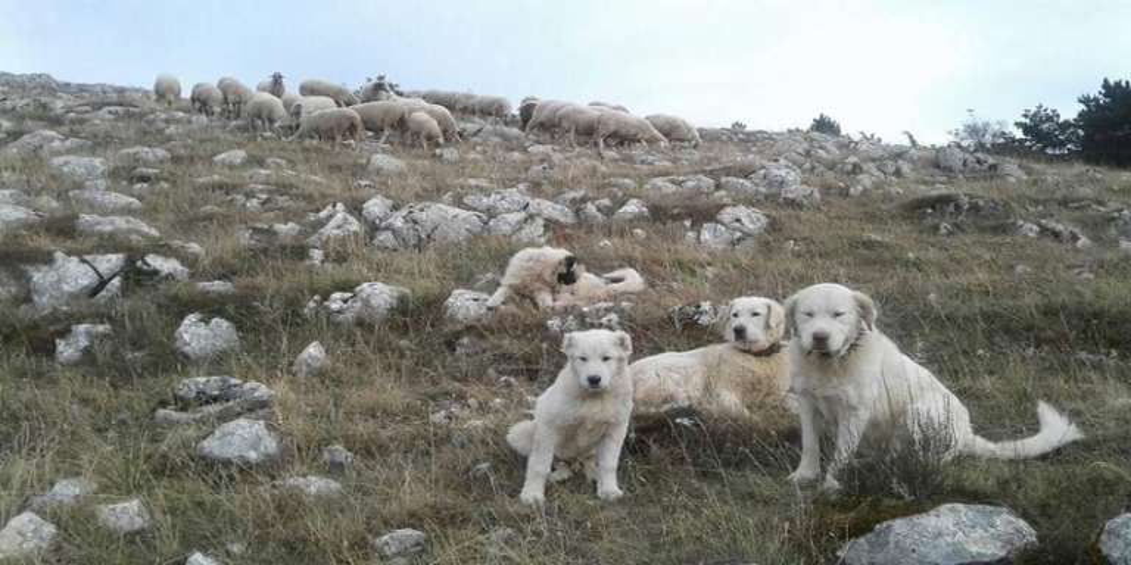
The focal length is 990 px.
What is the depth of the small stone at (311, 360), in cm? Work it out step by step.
Edges: (296, 374), (323, 346)
Actual size ~ 32.4 cm
Apparent size = sqrt((323 - 296)**2 + (374 - 346)**2) = 39 px
Distance = focal length * actual size / apparent size = 990 * 32.4 / 39 = 822.5 cm
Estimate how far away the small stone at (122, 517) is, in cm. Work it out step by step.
Edges: (98, 521), (148, 512)
Actual size ~ 26.9 cm
Apparent size = sqrt((148 - 98)**2 + (521 - 512)**2) = 51 px
Distance = focal length * actual size / apparent size = 990 * 26.9 / 51 = 522.2 cm
